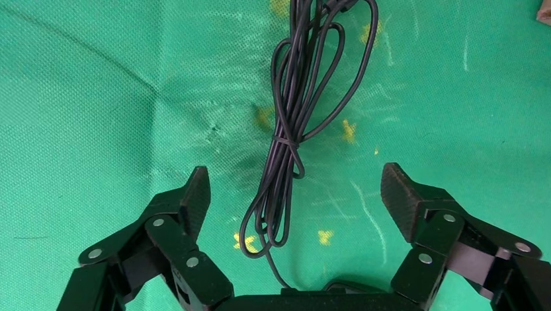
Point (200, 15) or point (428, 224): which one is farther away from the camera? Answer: Point (200, 15).
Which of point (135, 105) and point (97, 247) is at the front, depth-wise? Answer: Point (97, 247).
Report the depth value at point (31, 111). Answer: Roughly 13.3 cm.
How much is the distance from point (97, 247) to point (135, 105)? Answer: Roughly 7.6 cm.
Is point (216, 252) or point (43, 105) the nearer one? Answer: Point (43, 105).
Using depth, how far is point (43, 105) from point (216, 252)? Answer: Roughly 12.1 cm.
